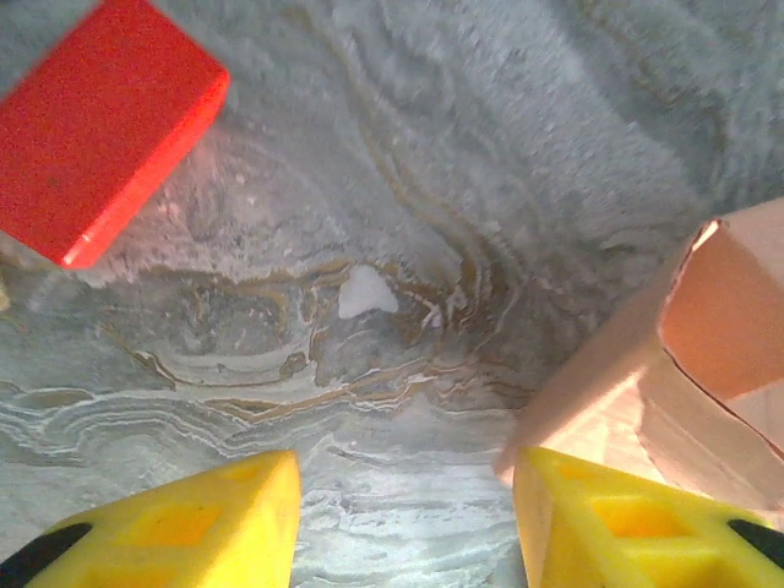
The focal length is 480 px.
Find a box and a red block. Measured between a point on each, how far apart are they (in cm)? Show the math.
Box: at (659, 385), depth: about 10.4 cm
Red block: at (102, 121), depth: about 10.5 cm
Difference across the image: about 13.5 cm
Depth difference = 10.5 - 10.4 = 0.1 cm
Distance = sqrt(difference across the image^2 + depth difference^2) = sqrt(13.5^2 + 0.1^2) = 13.5 cm
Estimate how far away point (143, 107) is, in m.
0.108
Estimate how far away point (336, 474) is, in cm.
16.3
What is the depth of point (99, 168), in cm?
10.5
